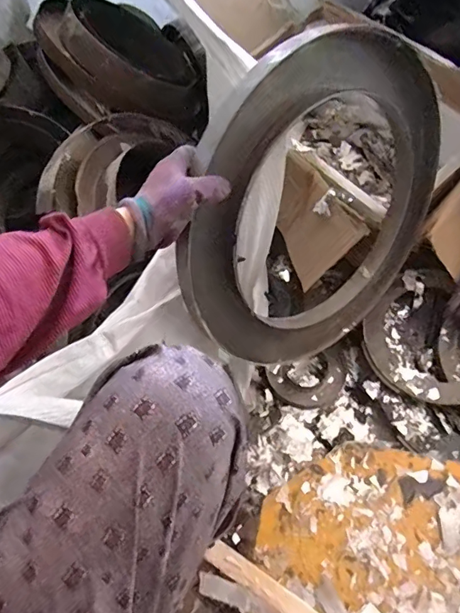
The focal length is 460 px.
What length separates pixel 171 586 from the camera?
35.5 cm

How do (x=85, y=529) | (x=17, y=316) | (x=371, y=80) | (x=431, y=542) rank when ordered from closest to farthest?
(x=85, y=529) → (x=17, y=316) → (x=431, y=542) → (x=371, y=80)

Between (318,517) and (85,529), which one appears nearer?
(85,529)

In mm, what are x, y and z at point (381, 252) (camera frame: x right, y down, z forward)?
(248, -89, 749)

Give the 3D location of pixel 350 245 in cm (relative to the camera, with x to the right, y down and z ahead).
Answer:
(20.1, -10.2, 76.5)

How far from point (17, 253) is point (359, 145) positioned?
2.637ft

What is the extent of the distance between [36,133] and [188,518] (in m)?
0.64

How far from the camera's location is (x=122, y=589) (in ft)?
1.05

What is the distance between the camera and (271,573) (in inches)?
19.31

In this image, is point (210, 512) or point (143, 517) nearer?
point (143, 517)

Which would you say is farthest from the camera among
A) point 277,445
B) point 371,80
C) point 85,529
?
point 277,445

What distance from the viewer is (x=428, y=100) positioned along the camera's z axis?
623mm

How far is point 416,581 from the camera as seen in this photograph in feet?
1.58

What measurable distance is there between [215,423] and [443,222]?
615mm

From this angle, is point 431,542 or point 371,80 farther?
point 371,80

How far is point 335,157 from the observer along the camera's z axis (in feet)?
3.12

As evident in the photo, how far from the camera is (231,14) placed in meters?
1.46

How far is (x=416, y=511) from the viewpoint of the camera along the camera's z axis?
509mm

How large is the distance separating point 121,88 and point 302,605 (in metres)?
0.77

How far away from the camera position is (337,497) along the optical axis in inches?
20.46

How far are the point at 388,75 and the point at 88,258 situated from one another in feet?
1.56

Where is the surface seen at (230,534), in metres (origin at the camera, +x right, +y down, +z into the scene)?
(0.002, 0.374, 0.751)

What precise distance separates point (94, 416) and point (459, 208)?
0.70 metres
